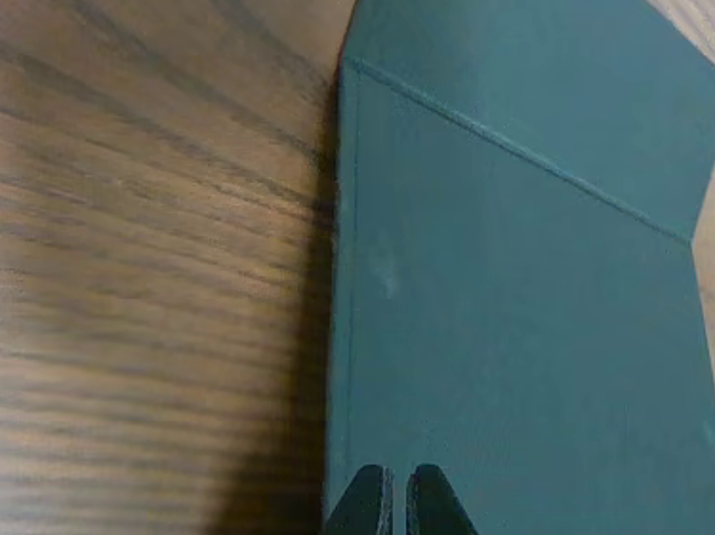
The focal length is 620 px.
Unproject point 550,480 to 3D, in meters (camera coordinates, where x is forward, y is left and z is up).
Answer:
(0.181, -0.058, -0.064)

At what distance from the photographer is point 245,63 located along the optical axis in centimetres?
15.7

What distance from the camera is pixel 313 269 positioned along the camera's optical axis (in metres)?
0.18

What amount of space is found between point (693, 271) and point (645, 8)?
115 mm

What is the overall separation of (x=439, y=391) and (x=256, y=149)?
8.0 cm

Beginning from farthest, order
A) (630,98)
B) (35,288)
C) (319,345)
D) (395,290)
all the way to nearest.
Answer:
(630,98)
(319,345)
(395,290)
(35,288)

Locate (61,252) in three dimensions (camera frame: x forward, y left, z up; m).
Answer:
(0.143, 0.066, 0.003)

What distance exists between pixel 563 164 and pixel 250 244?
0.12 meters

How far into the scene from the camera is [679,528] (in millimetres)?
213

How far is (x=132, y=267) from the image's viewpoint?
0.497 feet

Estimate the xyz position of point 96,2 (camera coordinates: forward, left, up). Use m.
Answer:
(0.138, 0.056, 0.057)

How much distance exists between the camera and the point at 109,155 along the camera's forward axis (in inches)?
5.69

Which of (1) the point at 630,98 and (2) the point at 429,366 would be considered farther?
(1) the point at 630,98

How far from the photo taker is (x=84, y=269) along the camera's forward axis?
0.479 feet

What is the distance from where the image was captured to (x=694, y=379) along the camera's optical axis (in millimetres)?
247

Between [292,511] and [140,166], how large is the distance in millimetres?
110

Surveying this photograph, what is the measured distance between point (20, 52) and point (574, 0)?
17.3 centimetres

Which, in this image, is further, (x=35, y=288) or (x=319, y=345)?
(x=319, y=345)

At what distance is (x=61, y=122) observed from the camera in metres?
0.14

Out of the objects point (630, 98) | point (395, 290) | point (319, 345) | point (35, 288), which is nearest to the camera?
point (35, 288)

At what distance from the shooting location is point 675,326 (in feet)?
0.81

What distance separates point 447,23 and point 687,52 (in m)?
0.13

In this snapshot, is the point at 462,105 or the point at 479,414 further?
the point at 462,105
